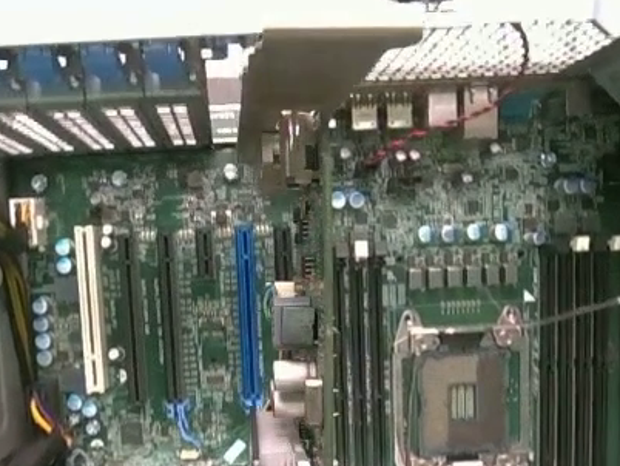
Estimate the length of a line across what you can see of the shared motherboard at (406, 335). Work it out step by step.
Real size ≈ 31.6 cm
Edges: (36, 333), (616, 337)
Size in pixels = sqrt((616 - 36)^2 + (337 - 333)^2) = 580 px
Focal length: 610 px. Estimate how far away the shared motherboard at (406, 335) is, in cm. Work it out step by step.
Depth = focal length * real size / size in pixels = 610 * 31.6 / 580 = 33.2 cm
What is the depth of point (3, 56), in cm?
19.9
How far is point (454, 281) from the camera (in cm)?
32.1
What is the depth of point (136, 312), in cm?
32.1
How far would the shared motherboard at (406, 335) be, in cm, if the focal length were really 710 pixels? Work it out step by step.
Depth = focal length * real size / size in pixels = 710 * 31.6 / 580 = 38.7 cm
